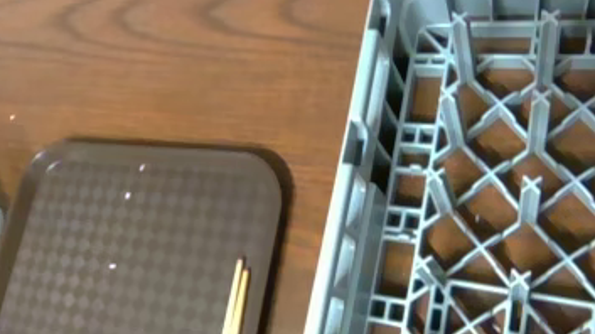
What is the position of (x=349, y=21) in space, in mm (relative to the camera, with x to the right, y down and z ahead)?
(46, -130, 499)

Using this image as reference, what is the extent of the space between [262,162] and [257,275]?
9.7 centimetres

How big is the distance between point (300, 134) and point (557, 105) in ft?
0.65

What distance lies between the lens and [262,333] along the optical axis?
0.43m

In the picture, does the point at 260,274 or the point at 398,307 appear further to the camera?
the point at 260,274

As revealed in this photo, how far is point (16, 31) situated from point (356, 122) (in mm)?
512

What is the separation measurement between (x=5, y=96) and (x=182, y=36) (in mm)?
240

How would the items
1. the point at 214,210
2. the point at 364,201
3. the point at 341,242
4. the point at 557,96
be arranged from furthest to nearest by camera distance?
the point at 214,210 → the point at 557,96 → the point at 364,201 → the point at 341,242

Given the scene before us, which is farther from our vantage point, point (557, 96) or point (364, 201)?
point (557, 96)

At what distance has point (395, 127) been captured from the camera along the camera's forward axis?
429 mm

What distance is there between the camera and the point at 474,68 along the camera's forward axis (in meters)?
0.42

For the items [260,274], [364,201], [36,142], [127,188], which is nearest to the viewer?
[364,201]

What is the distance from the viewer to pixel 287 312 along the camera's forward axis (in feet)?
1.40

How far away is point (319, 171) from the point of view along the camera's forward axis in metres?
0.46

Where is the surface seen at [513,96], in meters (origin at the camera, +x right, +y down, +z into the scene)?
(0.155, -0.050, 0.405)

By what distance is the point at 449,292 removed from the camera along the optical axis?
375 millimetres

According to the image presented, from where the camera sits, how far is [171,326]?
1.491ft

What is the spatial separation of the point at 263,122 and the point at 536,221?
0.24 meters

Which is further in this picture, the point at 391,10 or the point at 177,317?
the point at 177,317

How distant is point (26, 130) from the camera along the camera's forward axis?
0.60m

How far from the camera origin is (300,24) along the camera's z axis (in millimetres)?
517

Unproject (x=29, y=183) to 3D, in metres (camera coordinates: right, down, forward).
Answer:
(-0.282, 0.017, 0.562)

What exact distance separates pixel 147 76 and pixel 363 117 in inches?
11.44
